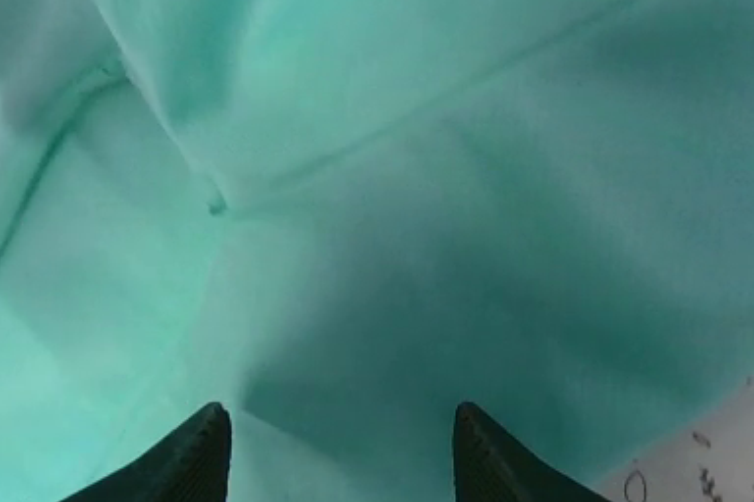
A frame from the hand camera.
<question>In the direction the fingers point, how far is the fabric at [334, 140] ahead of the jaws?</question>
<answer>Close to 0.030 meters.</answer>
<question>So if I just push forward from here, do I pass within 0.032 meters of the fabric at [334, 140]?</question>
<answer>no</answer>
